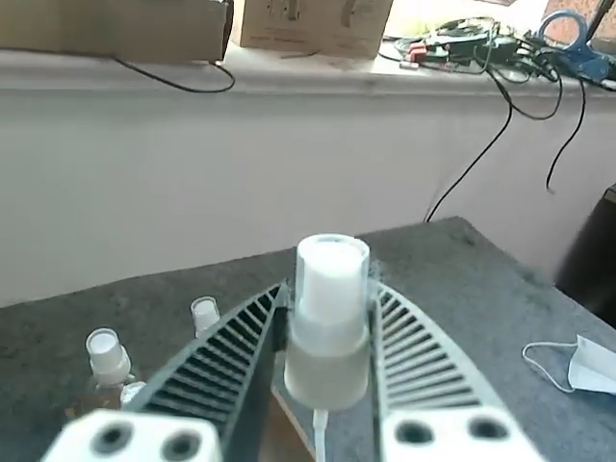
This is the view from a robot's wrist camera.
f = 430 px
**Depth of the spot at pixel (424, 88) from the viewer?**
That's 54.2 centimetres.

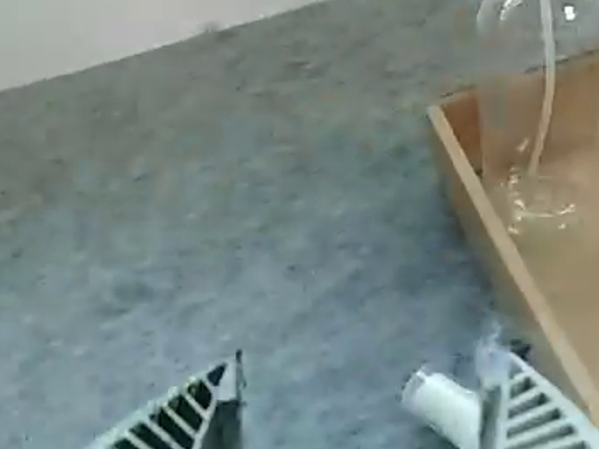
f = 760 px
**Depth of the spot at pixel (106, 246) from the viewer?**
That's 34.5 centimetres.

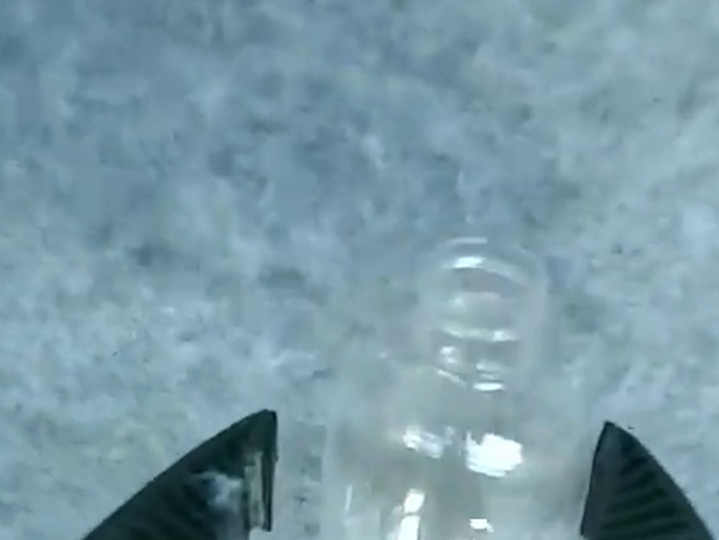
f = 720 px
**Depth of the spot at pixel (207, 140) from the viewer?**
That's 12.0 centimetres.

